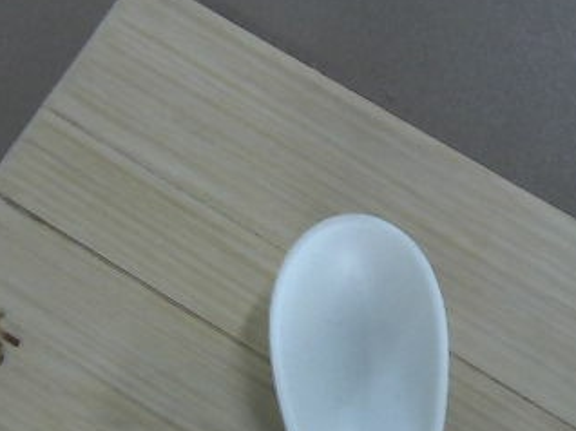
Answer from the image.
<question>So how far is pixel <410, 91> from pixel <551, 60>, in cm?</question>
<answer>4 cm</answer>
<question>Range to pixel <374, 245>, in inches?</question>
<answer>7 in</answer>
